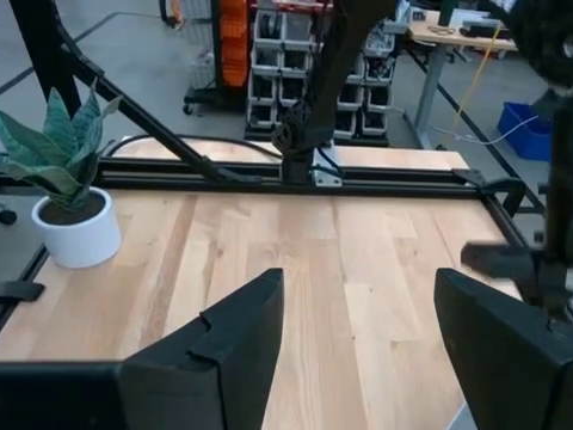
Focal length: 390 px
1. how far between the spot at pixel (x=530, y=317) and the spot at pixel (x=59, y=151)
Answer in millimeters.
514
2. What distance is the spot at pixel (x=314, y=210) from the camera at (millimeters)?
675
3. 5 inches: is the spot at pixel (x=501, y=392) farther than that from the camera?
No.
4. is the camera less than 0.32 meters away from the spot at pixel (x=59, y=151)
No.
